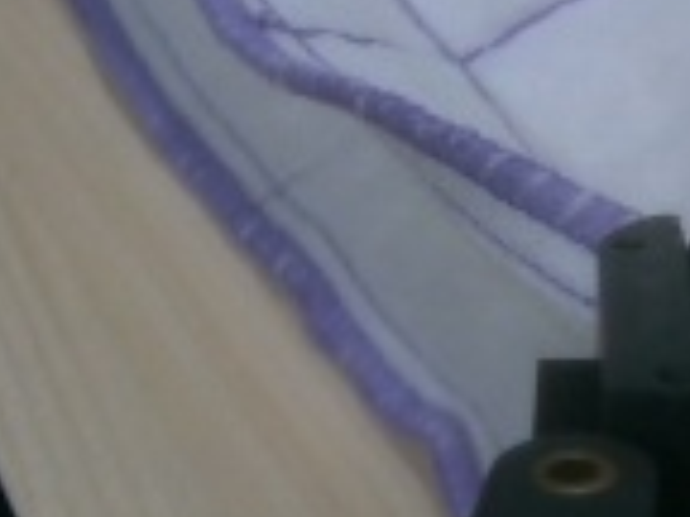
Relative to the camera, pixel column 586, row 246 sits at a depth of 147 millimeters.
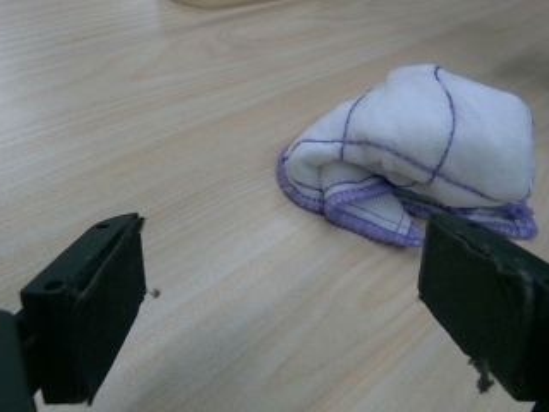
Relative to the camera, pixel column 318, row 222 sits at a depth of 177 millimeters.
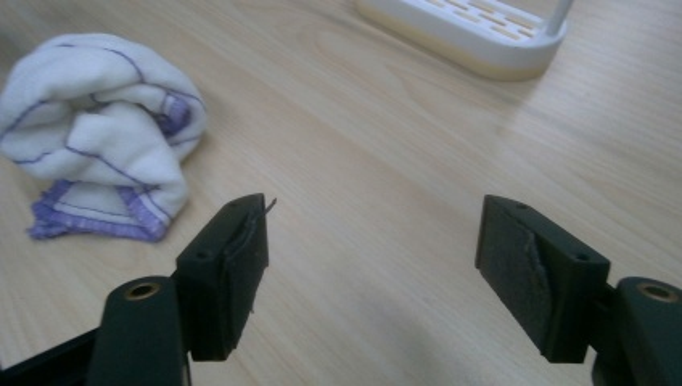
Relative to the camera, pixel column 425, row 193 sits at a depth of 181 millimeters.
